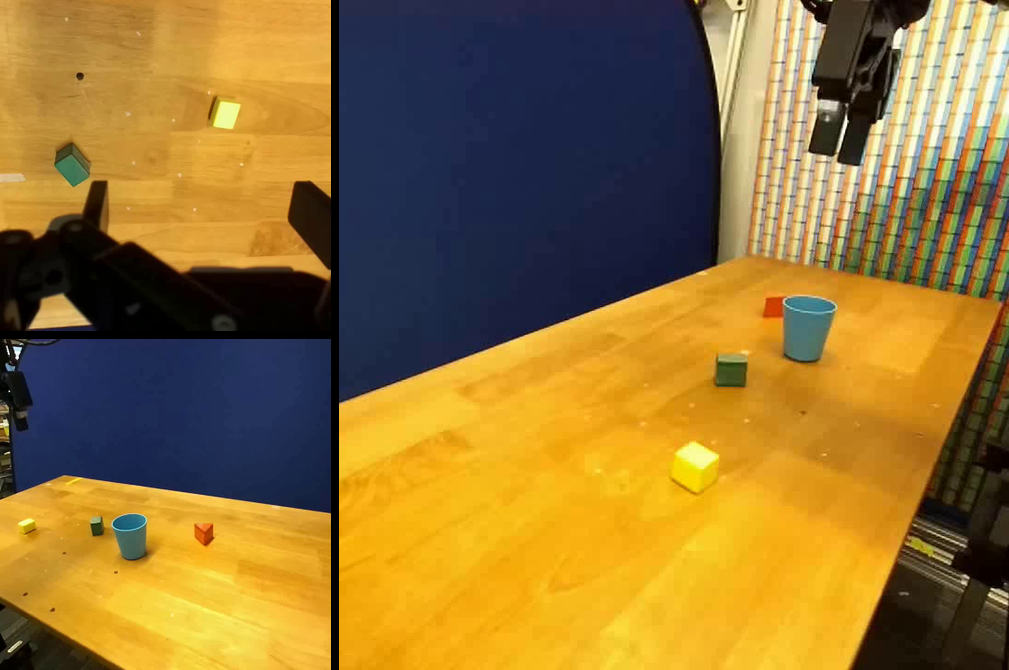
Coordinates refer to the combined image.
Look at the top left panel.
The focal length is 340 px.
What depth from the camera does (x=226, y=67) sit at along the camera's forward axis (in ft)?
1.42

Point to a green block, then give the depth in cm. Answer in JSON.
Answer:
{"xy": [71, 166], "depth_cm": 41.3}

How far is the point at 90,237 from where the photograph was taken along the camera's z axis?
107 mm

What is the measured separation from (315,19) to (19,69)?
0.36 metres

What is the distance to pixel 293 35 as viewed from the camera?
432 mm

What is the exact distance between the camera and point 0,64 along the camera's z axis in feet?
1.23

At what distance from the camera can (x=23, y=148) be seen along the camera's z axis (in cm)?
42.5

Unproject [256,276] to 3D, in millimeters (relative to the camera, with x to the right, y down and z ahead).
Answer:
(25, 31, 96)

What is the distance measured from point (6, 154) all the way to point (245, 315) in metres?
0.42

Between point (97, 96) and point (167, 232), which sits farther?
point (167, 232)

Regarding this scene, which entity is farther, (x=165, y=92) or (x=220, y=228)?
(x=220, y=228)

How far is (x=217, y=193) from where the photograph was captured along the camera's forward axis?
0.51 meters

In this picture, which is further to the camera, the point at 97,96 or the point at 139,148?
the point at 139,148

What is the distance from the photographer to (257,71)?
44.4 cm

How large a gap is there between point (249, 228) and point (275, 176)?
0.318 ft

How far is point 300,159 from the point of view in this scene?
0.52 m

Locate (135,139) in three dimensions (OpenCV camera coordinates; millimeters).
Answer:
(-40, -36, 452)

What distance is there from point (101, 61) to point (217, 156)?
0.21m
